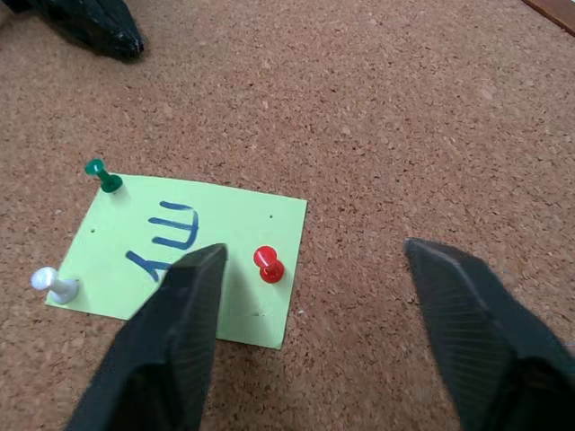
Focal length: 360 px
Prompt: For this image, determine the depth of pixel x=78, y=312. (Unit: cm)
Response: 10.6 cm

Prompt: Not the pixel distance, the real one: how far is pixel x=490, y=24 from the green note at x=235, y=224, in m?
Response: 0.160 m

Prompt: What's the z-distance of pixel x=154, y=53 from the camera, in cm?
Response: 16.6 cm

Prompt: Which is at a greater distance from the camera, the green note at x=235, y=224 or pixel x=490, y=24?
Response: pixel x=490, y=24

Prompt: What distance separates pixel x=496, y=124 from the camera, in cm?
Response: 13.9 cm

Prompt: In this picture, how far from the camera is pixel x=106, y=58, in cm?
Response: 16.5 cm

